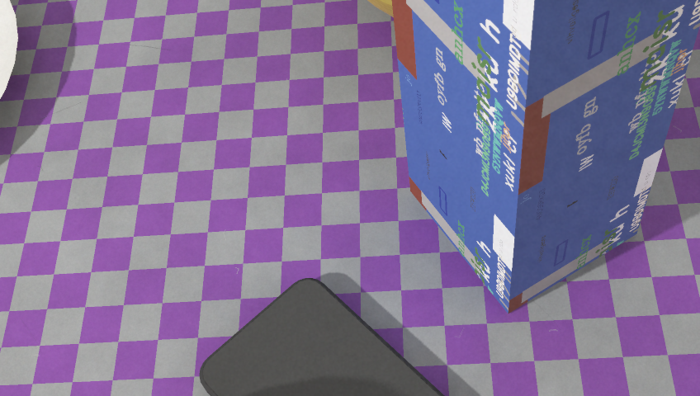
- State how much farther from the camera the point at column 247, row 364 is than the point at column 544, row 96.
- 113 millimeters
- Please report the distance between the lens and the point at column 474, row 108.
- 318 millimeters
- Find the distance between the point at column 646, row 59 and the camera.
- 301 millimeters
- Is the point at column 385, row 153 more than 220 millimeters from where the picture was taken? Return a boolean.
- True
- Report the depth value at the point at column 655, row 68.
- 309 millimeters
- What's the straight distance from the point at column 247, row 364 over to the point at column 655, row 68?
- 207 millimeters
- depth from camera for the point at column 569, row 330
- 397 millimeters
